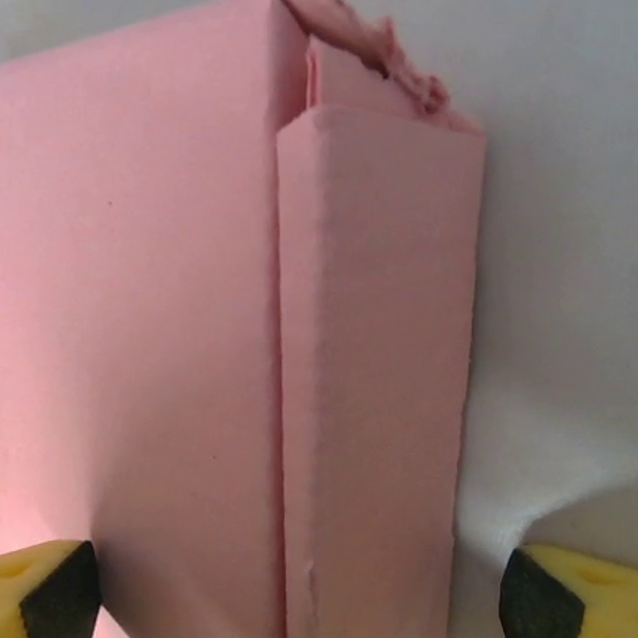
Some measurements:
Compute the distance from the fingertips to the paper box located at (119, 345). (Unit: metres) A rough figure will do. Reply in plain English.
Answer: The gap from the gripper tips to the paper box located at (119, 345) is around 0.05 meters.
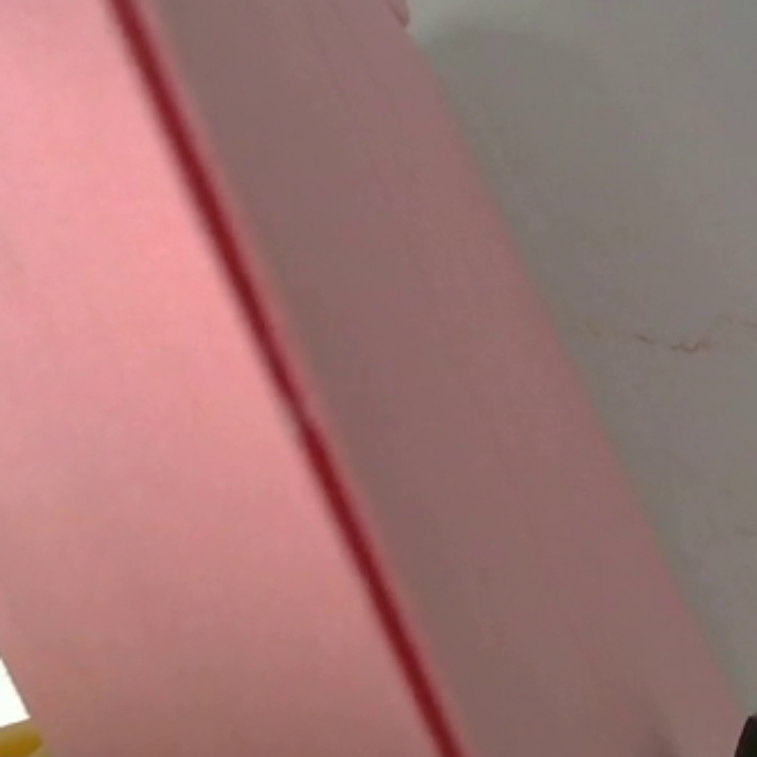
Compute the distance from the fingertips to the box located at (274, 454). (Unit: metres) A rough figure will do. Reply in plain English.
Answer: The gap from the gripper tips to the box located at (274, 454) is around 0.05 meters.
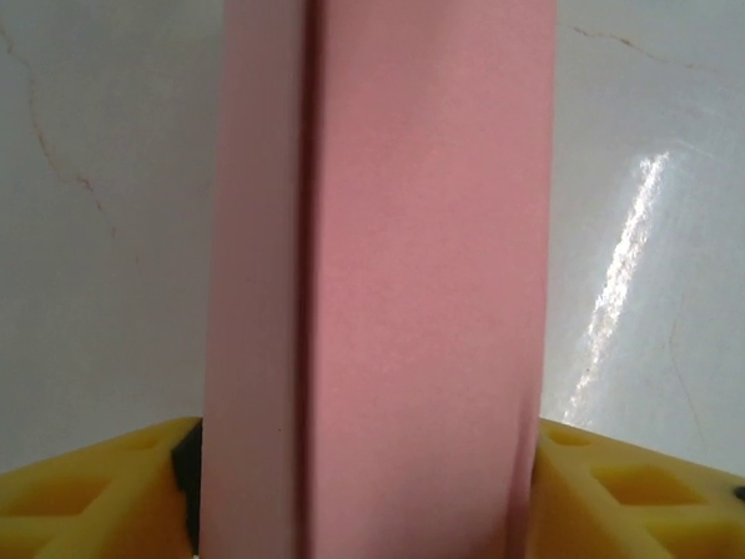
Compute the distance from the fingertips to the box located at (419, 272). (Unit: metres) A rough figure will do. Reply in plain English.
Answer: The gap from the gripper tips to the box located at (419, 272) is around 0.04 meters.
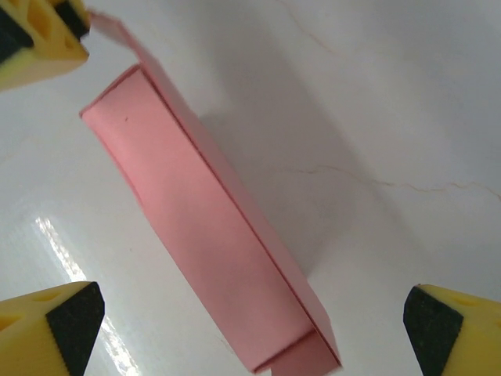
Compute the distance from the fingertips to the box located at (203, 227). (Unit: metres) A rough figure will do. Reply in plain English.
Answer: The gap from the gripper tips to the box located at (203, 227) is around 0.05 meters.
